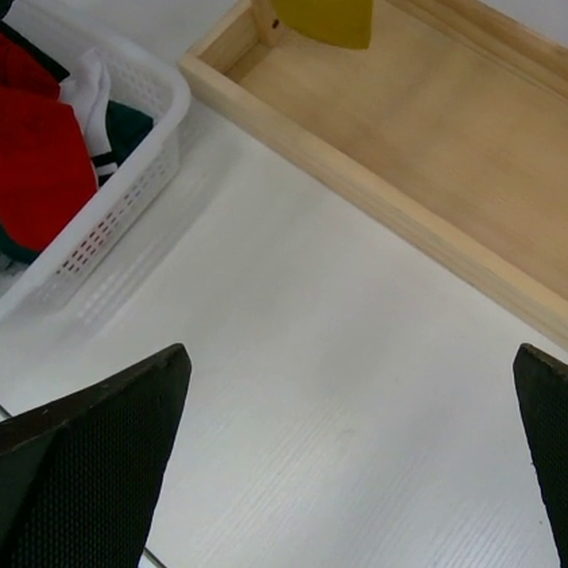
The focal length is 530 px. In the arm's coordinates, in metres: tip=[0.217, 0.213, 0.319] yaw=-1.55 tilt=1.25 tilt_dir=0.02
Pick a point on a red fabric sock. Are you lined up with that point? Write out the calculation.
Red fabric sock: pixel (31, 150)
Spot straight below the gripper: (359, 445)
Error right in the image ≈ -0.253 m
Error up in the image ≈ 0.209 m
Image right, in the arm's axes = (cos(yaw), sin(yaw)) = (cos(-1.55), sin(-1.55)) = (0.021, -1.000)
Image up, in the arm's axes = (-sin(yaw), cos(yaw)) = (1.000, 0.021)
Move = error right * image right + error up * image up = -0.253 * (0.021, -1.000) + 0.209 * (1.000, 0.021) = (0.204, 0.257) m
Goal = tip + move = (0.217, 0.213) + (0.204, 0.257) = (0.421, 0.470) m
Distance to move = sqrt(0.204^2 + 0.257^2) = 0.328 m
Lined up (within 0.02 m)? 0.328 >= 0.02, so no
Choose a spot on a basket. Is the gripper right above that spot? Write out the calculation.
Basket: pixel (151, 76)
Spot straight below the gripper: (359, 445)
Error right in the image ≈ -0.174 m
Error up in the image ≈ 0.291 m
Image right, in the arm's axes = (cos(yaw), sin(yaw)) = (cos(-1.55), sin(-1.55)) = (0.021, -1.000)
Image up, in the arm's axes = (-sin(yaw), cos(yaw)) = (1.000, 0.021)
Move = error right * image right + error up * image up = -0.174 * (0.021, -1.000) + 0.291 * (1.000, 0.021) = (0.287, 0.180) m
Goal = tip + move = (0.217, 0.213) + (0.287, 0.180) = (0.504, 0.393) m
Distance to move = sqrt(0.287^2 + 0.180^2) = 0.339 m
Lined up (within 0.02 m)? 0.339 >= 0.02, so no
